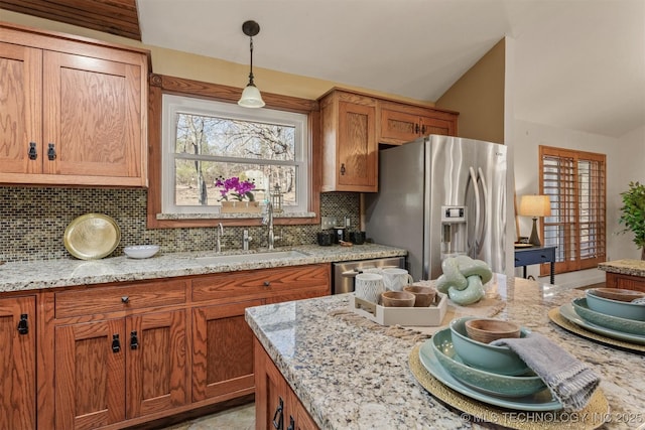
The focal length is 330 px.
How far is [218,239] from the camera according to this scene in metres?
2.52

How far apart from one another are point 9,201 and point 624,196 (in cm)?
720

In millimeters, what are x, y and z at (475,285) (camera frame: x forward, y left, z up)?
(1119, -519, -240)

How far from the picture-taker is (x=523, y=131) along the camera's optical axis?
4629mm

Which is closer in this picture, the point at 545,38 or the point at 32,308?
the point at 32,308

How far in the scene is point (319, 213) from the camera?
3037 mm

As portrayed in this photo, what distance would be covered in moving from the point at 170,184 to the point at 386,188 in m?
1.76

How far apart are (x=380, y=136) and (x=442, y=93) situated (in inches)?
46.4

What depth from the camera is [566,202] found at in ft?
16.7

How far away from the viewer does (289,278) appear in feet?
7.19

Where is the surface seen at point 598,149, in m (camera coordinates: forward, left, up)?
(5.50, -4.61, 1.10)

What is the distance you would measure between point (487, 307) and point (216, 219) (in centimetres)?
207

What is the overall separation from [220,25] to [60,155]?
1371 mm

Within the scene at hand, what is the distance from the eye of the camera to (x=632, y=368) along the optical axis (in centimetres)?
71

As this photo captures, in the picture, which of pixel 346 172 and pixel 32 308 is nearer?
pixel 32 308

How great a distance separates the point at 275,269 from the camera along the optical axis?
214cm

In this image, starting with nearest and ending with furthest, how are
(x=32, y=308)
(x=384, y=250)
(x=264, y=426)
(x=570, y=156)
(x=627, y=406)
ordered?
(x=627, y=406)
(x=264, y=426)
(x=32, y=308)
(x=384, y=250)
(x=570, y=156)

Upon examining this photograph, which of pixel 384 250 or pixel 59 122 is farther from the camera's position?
pixel 384 250

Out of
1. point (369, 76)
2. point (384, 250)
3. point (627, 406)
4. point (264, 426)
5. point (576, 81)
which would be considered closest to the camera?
point (627, 406)

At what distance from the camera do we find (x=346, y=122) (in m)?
2.77

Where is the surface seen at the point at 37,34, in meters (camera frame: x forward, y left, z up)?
(1.80, 1.56, 0.99)

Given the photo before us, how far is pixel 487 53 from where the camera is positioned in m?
3.10

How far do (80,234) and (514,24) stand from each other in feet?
12.3
